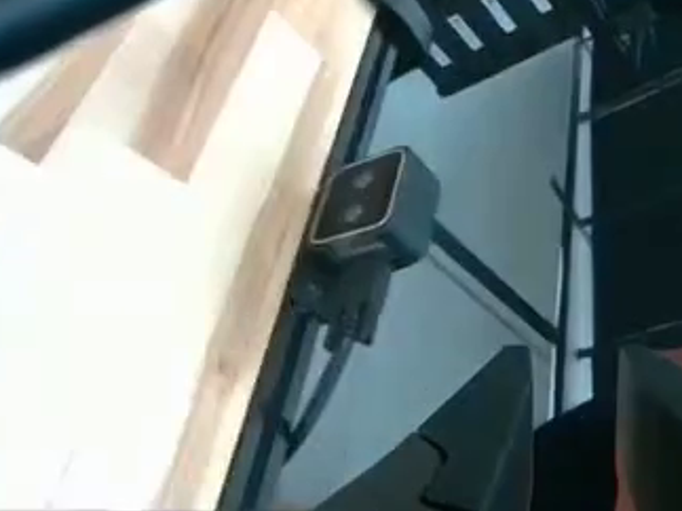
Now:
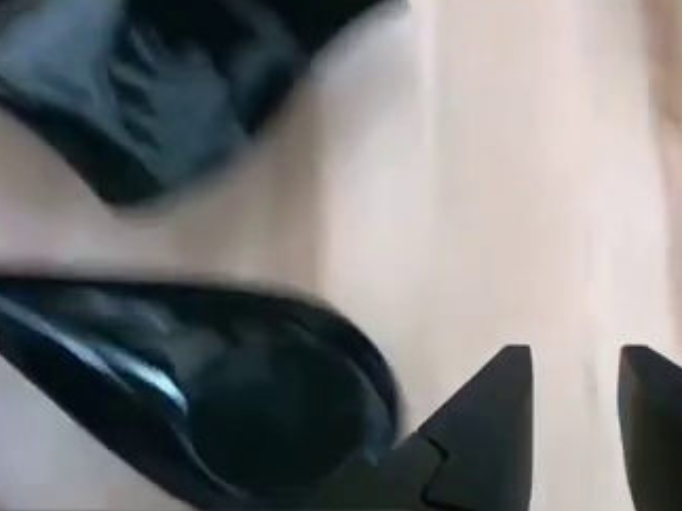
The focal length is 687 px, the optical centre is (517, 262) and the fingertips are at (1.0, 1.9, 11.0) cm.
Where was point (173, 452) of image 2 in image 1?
out of view
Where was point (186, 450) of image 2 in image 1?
out of view
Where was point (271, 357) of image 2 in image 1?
out of view
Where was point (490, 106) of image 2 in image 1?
[32, 291]
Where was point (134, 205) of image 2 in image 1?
out of view
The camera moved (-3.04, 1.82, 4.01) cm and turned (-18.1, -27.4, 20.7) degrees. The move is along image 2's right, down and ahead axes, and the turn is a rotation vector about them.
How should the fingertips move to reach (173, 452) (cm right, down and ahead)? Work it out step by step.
Match in image 1: out of view, so can't triangulate
Depth ~ 13.7 cm
Right of the camera = (x - centre x) * depth / focal length = (173 - 517) * 13.7 / 687 = -6.9 cm
Down from the camera = (y - centre y) * depth / focal length = (452 - 262) * 13.7 / 687 = 3.8 cm
From the fingertips = (right, down, depth) - fingertips = (-6.9, 3.8, 13.7) - (1.0, 1.9, 11.0) = (-7.9, 1.9, 2.7) cm
Between the fingers? no
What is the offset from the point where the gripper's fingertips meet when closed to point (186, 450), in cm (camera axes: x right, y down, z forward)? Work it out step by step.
Match in image 1: out of view, so can't triangulate
Depth ~ 13.8 cm
Right of the camera = (x - centre x) * depth / focal length = (186 - 517) * 13.8 / 687 = -6.6 cm
Down from the camera = (y - centre y) * depth / focal length = (450 - 262) * 13.8 / 687 = 3.8 cm
From the fingertips = (right, down, depth) - fingertips = (-6.6, 3.8, 13.8) - (1.0, 1.9, 11.0) = (-7.6, 1.9, 2.8) cm
Between the fingers? no
